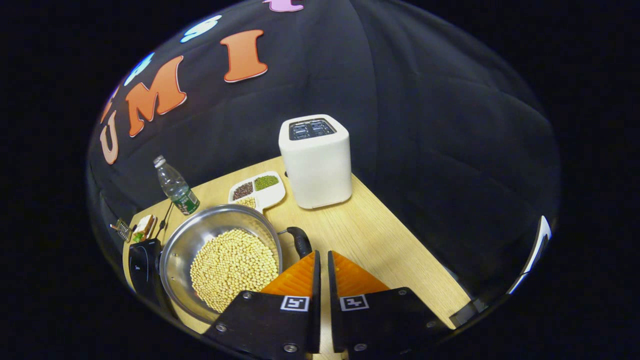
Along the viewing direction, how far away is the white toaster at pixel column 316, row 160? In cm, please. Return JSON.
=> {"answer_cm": 24.6}
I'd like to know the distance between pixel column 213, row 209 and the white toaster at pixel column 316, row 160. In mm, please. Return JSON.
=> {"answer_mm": 228}
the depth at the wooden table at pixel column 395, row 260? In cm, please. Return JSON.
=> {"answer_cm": 19.5}
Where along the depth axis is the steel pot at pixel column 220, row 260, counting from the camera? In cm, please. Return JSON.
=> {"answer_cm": 21.9}
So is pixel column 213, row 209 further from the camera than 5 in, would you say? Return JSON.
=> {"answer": true}
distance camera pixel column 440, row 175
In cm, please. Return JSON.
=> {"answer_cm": 47.6}
